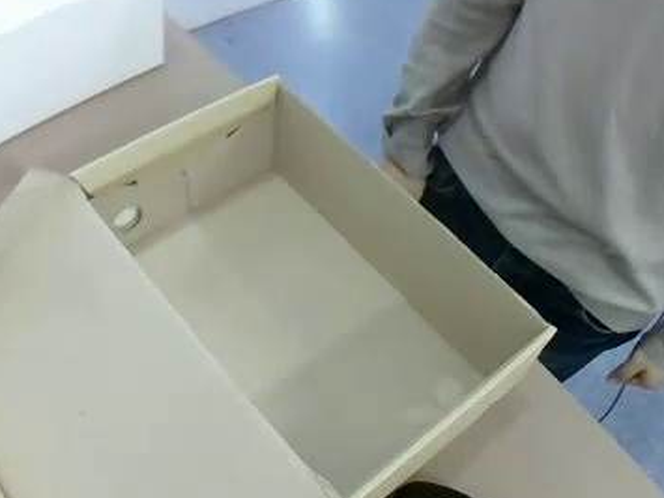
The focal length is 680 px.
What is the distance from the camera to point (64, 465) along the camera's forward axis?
1.478 ft

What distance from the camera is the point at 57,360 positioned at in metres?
0.470

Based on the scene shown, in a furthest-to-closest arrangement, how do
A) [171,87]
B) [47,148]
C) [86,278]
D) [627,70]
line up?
1. [171,87]
2. [47,148]
3. [627,70]
4. [86,278]

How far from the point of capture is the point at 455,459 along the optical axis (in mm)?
535

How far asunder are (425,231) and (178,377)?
0.232 metres

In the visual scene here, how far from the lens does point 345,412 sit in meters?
0.549

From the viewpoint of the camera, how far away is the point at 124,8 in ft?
2.217

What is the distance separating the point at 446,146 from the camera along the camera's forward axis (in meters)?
0.799

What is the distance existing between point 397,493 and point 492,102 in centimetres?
41.5

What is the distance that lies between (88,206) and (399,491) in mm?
319

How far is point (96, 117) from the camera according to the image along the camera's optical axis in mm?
723

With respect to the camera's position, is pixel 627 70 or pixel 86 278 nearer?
pixel 86 278

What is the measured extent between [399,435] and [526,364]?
12.6 centimetres

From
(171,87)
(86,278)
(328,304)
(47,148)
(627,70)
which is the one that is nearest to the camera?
(86,278)

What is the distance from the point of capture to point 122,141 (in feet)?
2.305

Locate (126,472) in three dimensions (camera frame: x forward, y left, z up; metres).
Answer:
(0.431, 0.140, -0.150)

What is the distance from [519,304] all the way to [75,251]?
33.4 centimetres

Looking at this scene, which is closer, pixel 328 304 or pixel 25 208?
pixel 25 208

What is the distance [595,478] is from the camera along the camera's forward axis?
53.8 centimetres

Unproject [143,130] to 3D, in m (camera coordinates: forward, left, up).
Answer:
(0.716, 0.204, 0.132)

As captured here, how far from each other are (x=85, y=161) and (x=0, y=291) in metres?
0.215

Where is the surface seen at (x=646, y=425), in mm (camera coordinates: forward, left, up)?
(1591, -817, -439)

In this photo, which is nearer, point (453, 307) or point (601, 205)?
point (453, 307)
